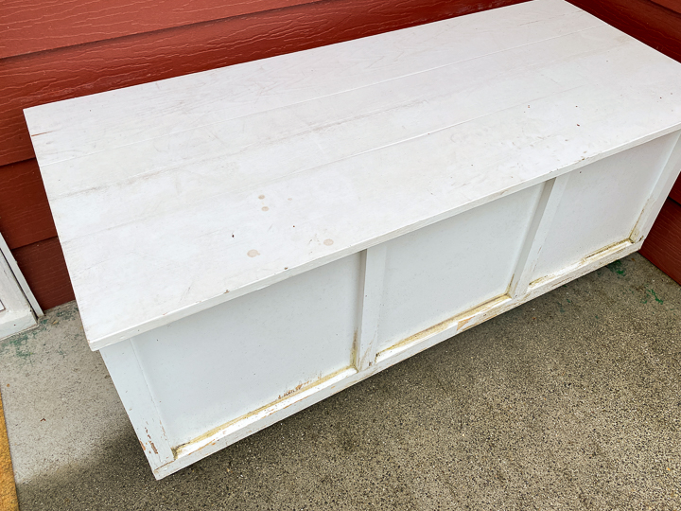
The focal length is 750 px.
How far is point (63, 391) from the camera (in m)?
1.418
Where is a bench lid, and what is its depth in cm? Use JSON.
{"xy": [337, 150], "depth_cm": 115.9}
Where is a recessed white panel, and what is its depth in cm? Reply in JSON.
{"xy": [252, 348], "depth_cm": 114.8}
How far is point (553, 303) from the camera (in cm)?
162.3
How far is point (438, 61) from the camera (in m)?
1.364
